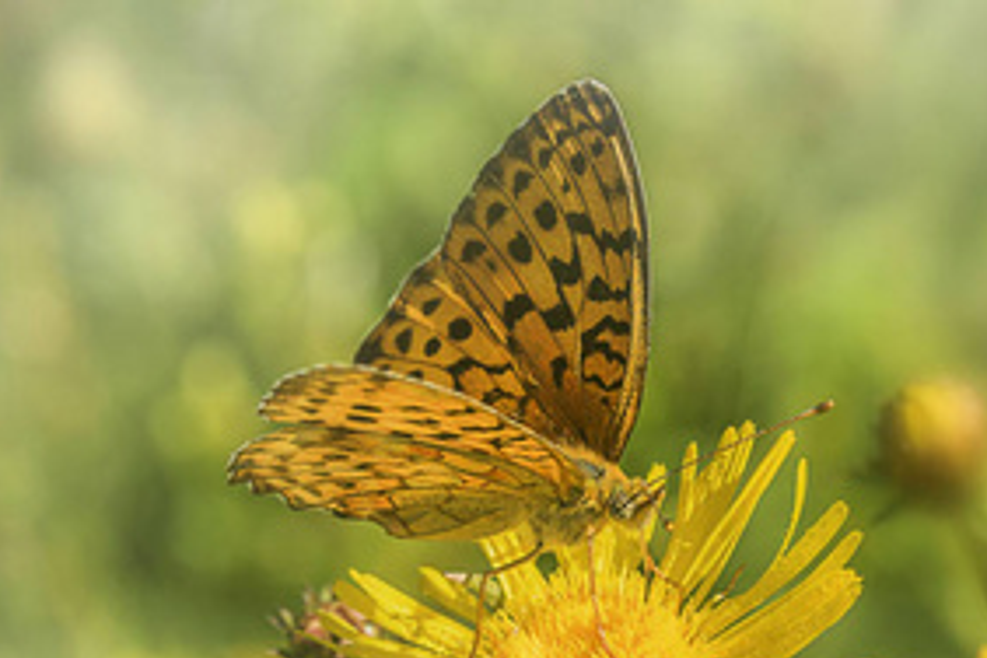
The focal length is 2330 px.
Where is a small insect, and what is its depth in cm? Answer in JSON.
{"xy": [491, 358], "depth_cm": 15.5}
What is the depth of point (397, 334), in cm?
15.4
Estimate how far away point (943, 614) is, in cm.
18.4
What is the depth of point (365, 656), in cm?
14.5
